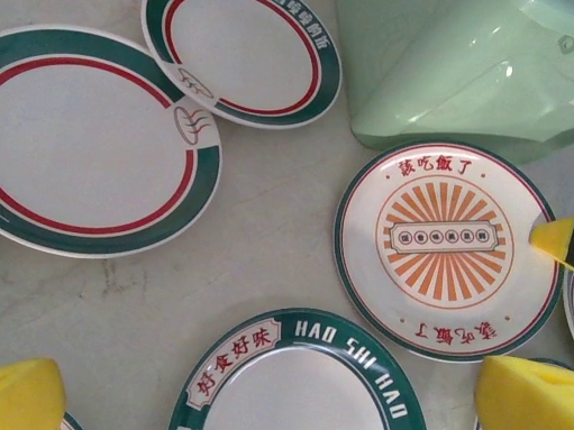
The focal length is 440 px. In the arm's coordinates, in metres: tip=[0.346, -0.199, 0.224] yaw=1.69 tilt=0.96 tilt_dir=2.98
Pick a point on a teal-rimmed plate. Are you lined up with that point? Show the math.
Teal-rimmed plate: pixel (240, 44)
Spot straight below the gripper: (142, 412)
Offset right in the image ~ 0.050 m
Offset up in the image ~ 0.303 m
Image right, in the arm's axes = (cos(yaw), sin(yaw)) = (cos(1.69), sin(1.69)) = (-0.119, 0.993)
Image up, in the arm's axes = (-sin(yaw), cos(yaw)) = (-0.993, -0.119)
Move = offset right * image right + offset up * image up = 0.050 * (-0.119, 0.993) + 0.303 * (-0.993, -0.119) = (-0.307, 0.014) m
Target = tip + move = (0.346, -0.199) + (-0.307, 0.014) = (0.039, -0.185) m
Length of the move = sqrt((-0.307)**2 + 0.014**2) = 0.307 m
Lined up (within 0.02 m)? 0.307 >= 0.02, so no
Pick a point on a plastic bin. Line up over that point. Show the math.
Plastic bin: pixel (490, 45)
Spot straight below the gripper: (142, 412)
Offset right in the image ~ 0.165 m
Offset up in the image ~ 0.201 m
Image right, in the arm's axes = (cos(yaw), sin(yaw)) = (cos(1.69), sin(1.69)) = (-0.119, 0.993)
Image up, in the arm's axes = (-sin(yaw), cos(yaw)) = (-0.993, -0.119)
Move = offset right * image right + offset up * image up = 0.165 * (-0.119, 0.993) + 0.201 * (-0.993, -0.119) = (-0.219, 0.140) m
Target = tip + move = (0.346, -0.199) + (-0.219, 0.140) = (0.127, -0.059) m
Length of the move = sqrt((-0.219)**2 + 0.140**2) = 0.260 m
Already lined up (within 0.02 m)? 0.260 >= 0.02, so no
